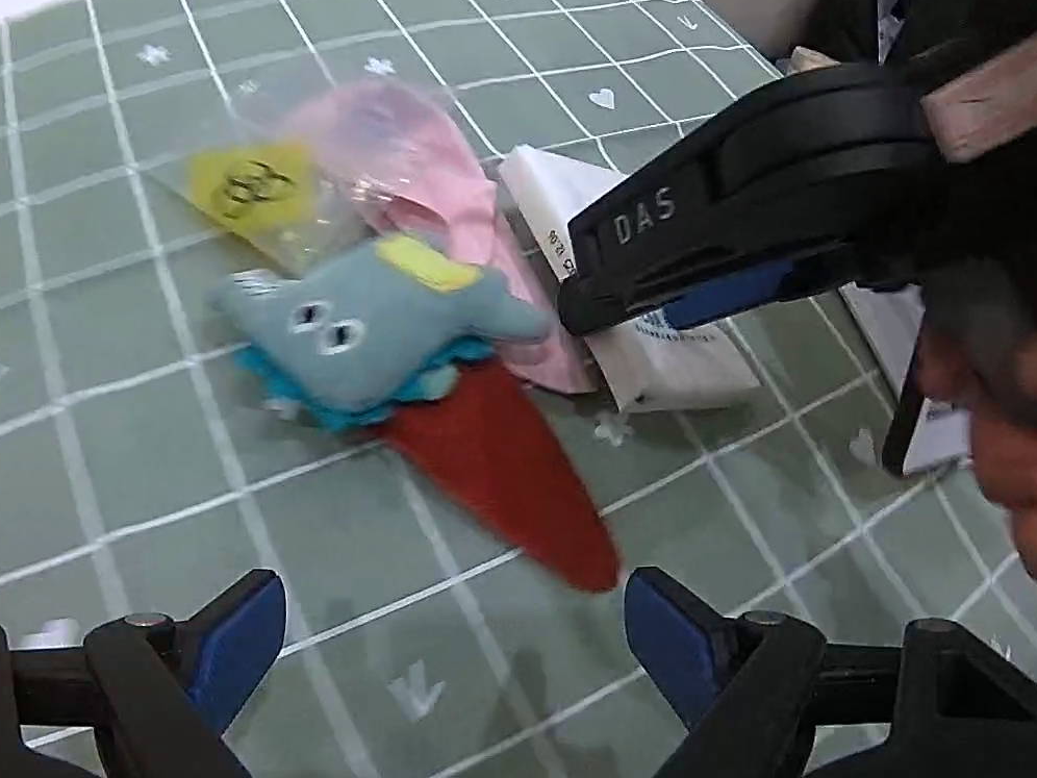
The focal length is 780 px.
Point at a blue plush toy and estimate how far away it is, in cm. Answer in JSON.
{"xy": [355, 340], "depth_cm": 20.8}
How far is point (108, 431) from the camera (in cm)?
22.3
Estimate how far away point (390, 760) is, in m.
0.189
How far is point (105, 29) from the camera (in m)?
0.317
